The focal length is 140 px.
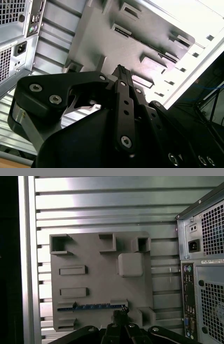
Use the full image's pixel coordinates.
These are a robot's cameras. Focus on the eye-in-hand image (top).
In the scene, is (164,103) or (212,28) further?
(164,103)

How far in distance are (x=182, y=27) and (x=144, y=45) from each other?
78 mm

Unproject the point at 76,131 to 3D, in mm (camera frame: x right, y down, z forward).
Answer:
(-17, 23, 67)

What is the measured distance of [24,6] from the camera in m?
0.195

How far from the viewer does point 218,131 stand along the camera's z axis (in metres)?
1.048

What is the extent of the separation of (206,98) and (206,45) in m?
0.950

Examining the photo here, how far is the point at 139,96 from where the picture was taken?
0.122 metres

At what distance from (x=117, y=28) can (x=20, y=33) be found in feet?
0.514

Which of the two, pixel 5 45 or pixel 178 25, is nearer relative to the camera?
pixel 5 45

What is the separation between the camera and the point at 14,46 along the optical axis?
0.793ft

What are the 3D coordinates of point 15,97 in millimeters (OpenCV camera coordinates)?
(-52, 8, 75)

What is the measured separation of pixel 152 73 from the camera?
0.309 m

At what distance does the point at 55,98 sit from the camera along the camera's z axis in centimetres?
7.6

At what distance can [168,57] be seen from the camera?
264 mm

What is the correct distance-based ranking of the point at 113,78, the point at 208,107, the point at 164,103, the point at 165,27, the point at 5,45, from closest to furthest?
the point at 113,78 < the point at 5,45 < the point at 165,27 < the point at 164,103 < the point at 208,107

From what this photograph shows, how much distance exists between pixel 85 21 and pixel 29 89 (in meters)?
0.223

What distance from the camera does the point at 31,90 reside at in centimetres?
7.4
